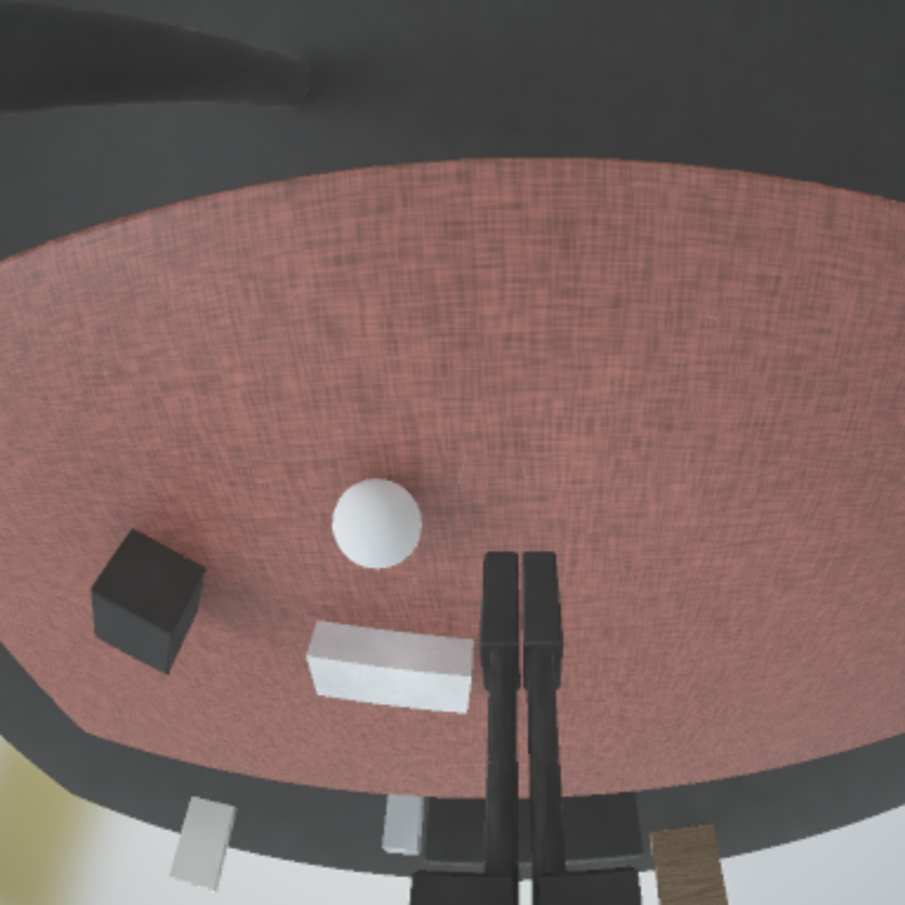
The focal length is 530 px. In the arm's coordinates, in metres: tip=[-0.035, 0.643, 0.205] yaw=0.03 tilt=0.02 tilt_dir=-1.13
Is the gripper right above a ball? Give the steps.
Ball: pixel (378, 524)
Going straight down, the gripper lands at: (515, 384)
Gap right in the picture ≈ -0.061 m
Gap up in the picture ≈ -0.047 m
Picture right, in the arm's axes = (cos(yaw), sin(yaw)) = (cos(0.03), sin(0.03)) = (1.000, 0.030)
Picture up, in the arm's axes = (-sin(yaw), cos(yaw)) = (-0.030, 1.000)
Move = gap right × picture right + gap up × picture up = -0.061 × (1.000, 0.030) + (-0.047) × (-0.030, 1.000) = (-0.060, -0.049) m
Target = tip + move = (-0.035, 0.643) + (-0.060, -0.049) = (-0.095, 0.594) m
Length of the move = √((-0.060)² + (-0.049)²) = 0.077 m
Lined up (within 0.02 m)? 0.077 ≥ 0.02, so no
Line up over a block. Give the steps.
Block: pixel (392, 668)
Going straight down, the gripper lands at: (515, 384)
Gap right in the picture ≈ -0.079 m
Gap up in the picture ≈ -0.172 m
Picture right, in the arm's axes = (cos(yaw), sin(yaw)) = (cos(0.03), sin(0.03)) = (1.000, 0.030)
Picture up, in the arm's axes = (-sin(yaw), cos(yaw)) = (-0.030, 1.000)
Move = gap right × picture right + gap up × picture up = -0.079 × (1.000, 0.030) + (-0.172) × (-0.030, 1.000) = (-0.074, -0.174) m
Target = tip + move = (-0.035, 0.643) + (-0.074, -0.174) = (-0.109, 0.469) m
Length of the move = √((-0.074)² + (-0.174)²) = 0.189 m
Lined up before the move (within 0.02 m)? 0.189 ≥ 0.02, so no
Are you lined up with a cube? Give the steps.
Cube: pixel (147, 599)
Going straight down, the gripper lands at: (515, 384)
Gap right in the picture ≈ -0.219 m
Gap up in the picture ≈ -0.104 m
Picture right, in the arm's axes = (cos(yaw), sin(yaw)) = (cos(0.03), sin(0.03)) = (1.000, 0.030)
Picture up, in the arm's axes = (-sin(yaw), cos(yaw)) = (-0.030, 1.000)
Move = gap right × picture right + gap up × picture up = -0.219 × (1.000, 0.030) + (-0.104) × (-0.030, 1.000) = (-0.216, -0.111) m
Target = tip + move = (-0.035, 0.643) + (-0.216, -0.111) = (-0.251, 0.532) m
Length of the move = √((-0.216)² + (-0.111)²) = 0.243 m
Lined up (within 0.02 m)? 0.243 ≥ 0.02, so no
